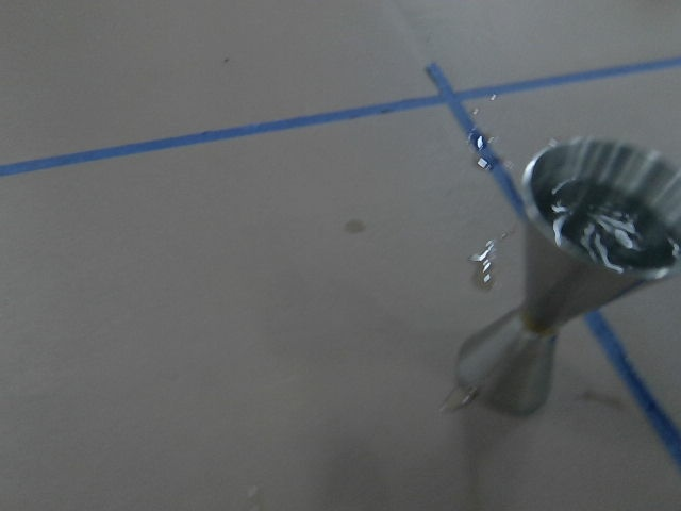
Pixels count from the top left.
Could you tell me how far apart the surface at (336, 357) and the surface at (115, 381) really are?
10.0 cm

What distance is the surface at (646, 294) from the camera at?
24.7 cm

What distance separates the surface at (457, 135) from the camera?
31.7 cm

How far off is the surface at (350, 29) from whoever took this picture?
39.0 cm

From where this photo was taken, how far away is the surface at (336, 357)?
22.9 cm

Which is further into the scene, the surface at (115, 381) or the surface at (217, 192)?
The surface at (217, 192)

